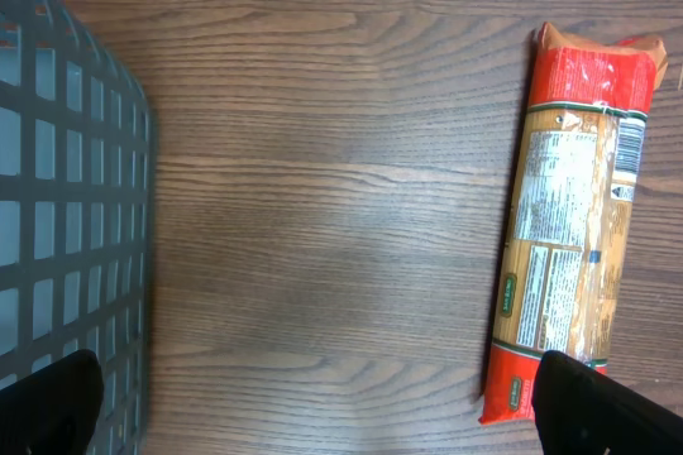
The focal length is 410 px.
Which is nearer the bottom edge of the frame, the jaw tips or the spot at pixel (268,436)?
the spot at pixel (268,436)
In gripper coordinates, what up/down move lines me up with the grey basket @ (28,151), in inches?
up: 0.8 inches
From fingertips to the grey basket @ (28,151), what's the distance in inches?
about 7.0 inches
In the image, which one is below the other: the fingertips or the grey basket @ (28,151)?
the fingertips
